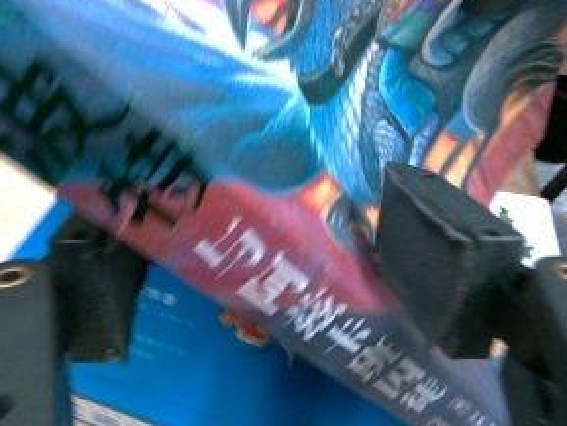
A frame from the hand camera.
Is the spot at pixel [77, 234] at less than 0.2 metres from the camera?
[A] No
[B] Yes
[B]
Depth-wise, how much farther is the spot at pixel [110, 417] than the spot at pixel [12, 281]?
[A] 0.076 metres
[B] 0.036 metres
[C] 0.052 metres
[A]
0.4 metres: is the spot at pixel [532, 234] farther than that from the camera?
[A] No
[B] Yes
[A]
Looking at this photo, is the spot at pixel [93, 91] or the spot at pixel [369, 342] farther from where the picture was taken?
[A] the spot at pixel [369, 342]
[B] the spot at pixel [93, 91]
[A]
Is the camera more than 0.2 metres away from the spot at pixel [334, 348]?
[A] Yes
[B] No
[B]
